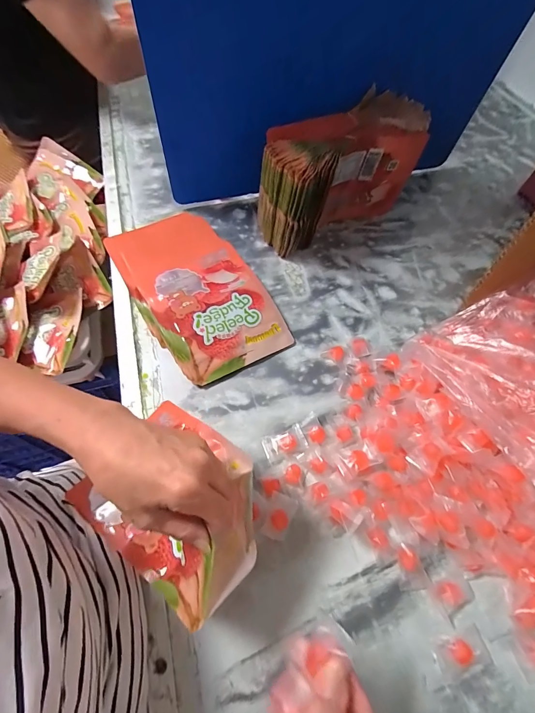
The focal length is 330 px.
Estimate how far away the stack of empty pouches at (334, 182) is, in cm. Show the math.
Edges: (257, 204), (429, 125)
Actual span: about 32.7 cm
Apparent span = sqrt((429 - 257)^2 + (204 - 125)^2) = 189 px
Depth = focal length * actual span / apparent span = 330 * 32.7 / 189 = 57.1 cm
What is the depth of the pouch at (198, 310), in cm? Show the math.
Edges: (159, 220), (243, 368)
Actual span: about 26.9 cm
Apparent span = sqrt((243 - 159)^2 + (368 - 220)^2) = 170 px
Depth = focal length * actual span / apparent span = 330 * 26.9 / 170 = 52.2 cm
